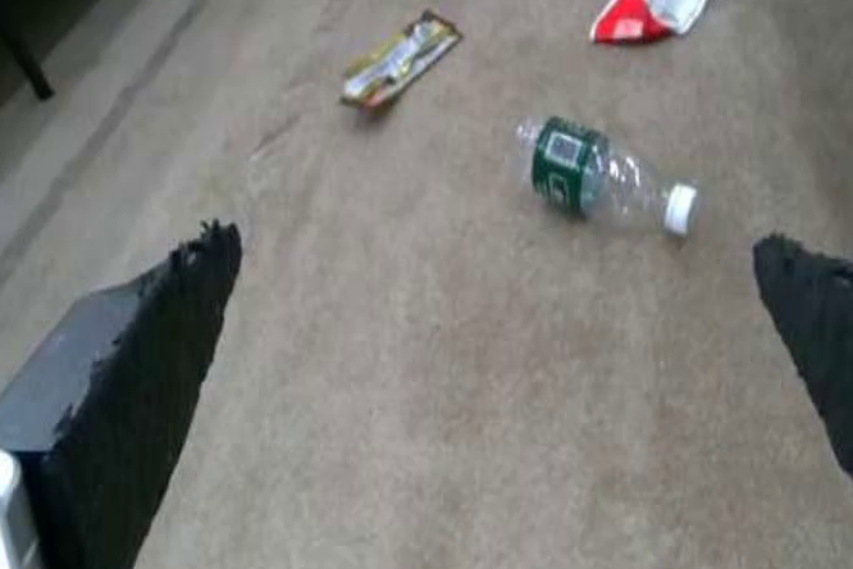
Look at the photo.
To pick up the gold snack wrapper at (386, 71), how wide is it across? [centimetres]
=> about 6.5 centimetres
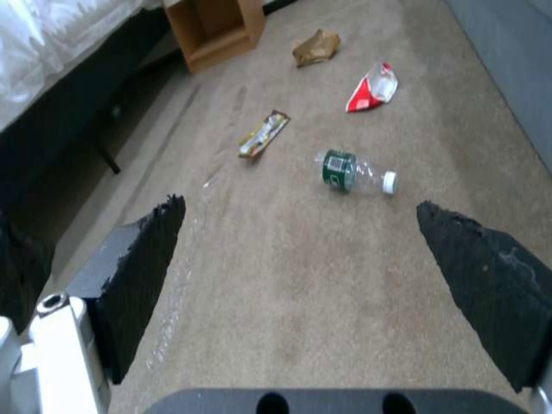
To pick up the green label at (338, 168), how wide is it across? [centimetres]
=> about 6.7 centimetres
